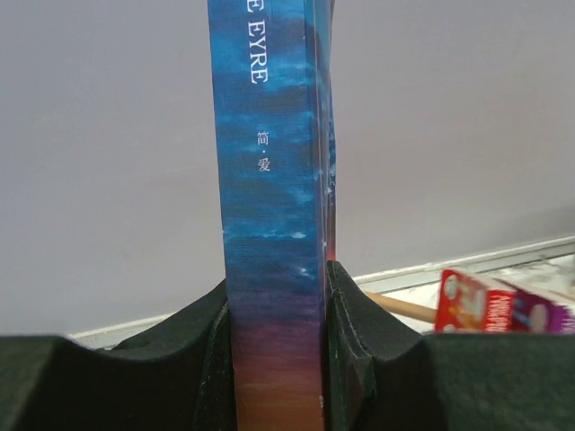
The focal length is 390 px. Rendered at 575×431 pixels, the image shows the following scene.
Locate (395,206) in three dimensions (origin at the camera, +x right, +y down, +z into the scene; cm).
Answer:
(14.0, -1.2, 49.6)

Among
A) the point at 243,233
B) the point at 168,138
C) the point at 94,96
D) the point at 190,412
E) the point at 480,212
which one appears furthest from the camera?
the point at 480,212

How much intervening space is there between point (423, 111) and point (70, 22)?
33.0cm

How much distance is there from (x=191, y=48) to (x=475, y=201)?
40.2 centimetres

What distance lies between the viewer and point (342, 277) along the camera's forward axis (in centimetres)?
12.4

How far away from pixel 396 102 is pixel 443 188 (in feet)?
0.49

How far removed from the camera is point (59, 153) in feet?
1.23

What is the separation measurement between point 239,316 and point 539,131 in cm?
49.4

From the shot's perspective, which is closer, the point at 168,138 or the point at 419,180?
the point at 168,138

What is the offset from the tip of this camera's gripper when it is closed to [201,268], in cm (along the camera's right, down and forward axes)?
(-11.1, 4.8, 36.4)

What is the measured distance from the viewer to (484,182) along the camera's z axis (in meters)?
0.50

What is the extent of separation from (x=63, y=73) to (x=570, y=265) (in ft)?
2.23

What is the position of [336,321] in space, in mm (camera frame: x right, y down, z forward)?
(12, 25, 91)

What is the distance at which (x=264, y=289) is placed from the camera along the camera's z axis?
0.10m

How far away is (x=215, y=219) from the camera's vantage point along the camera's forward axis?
0.46 m

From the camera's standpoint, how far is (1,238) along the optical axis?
16.93 inches

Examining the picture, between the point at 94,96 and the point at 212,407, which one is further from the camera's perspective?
the point at 94,96

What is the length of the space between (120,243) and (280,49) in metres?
0.43

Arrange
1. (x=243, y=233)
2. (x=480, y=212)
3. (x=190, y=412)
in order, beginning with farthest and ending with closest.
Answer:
(x=480, y=212)
(x=243, y=233)
(x=190, y=412)

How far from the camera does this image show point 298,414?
10.2 centimetres

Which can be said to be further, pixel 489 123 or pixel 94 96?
pixel 489 123

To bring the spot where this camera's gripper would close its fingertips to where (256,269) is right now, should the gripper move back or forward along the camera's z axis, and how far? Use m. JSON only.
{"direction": "back", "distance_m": 0.052}

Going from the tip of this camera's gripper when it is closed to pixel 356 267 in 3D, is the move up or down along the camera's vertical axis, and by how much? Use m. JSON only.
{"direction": "down", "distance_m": 0.055}

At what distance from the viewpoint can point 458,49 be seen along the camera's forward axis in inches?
14.53

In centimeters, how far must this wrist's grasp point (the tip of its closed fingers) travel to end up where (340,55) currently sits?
26.9

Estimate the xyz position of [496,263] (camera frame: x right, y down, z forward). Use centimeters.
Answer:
(31.9, 7.3, 57.6)

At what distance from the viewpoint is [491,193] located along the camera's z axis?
512mm
